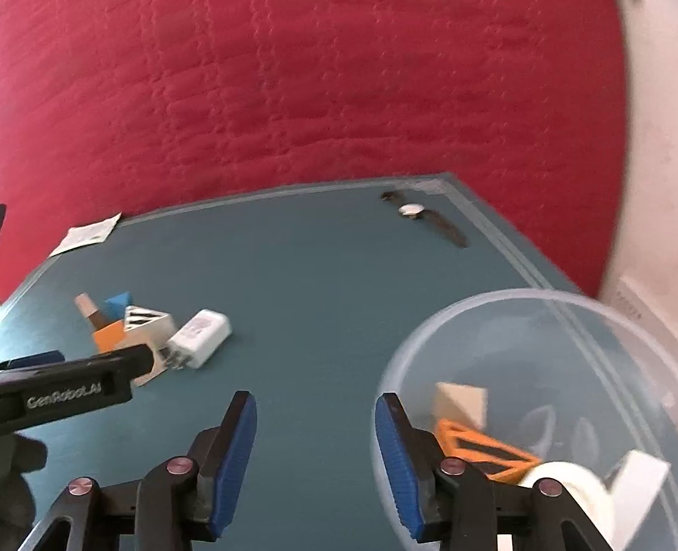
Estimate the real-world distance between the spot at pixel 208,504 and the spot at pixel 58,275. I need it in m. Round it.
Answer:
Somewhere around 0.56 m.
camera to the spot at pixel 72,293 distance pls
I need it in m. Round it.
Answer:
0.36 m.
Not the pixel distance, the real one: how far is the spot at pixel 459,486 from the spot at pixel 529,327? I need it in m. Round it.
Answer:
About 0.20 m, straight-line.
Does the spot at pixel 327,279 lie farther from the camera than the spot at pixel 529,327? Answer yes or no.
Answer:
yes
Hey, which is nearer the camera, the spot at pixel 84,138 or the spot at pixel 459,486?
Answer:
Should be the spot at pixel 459,486.
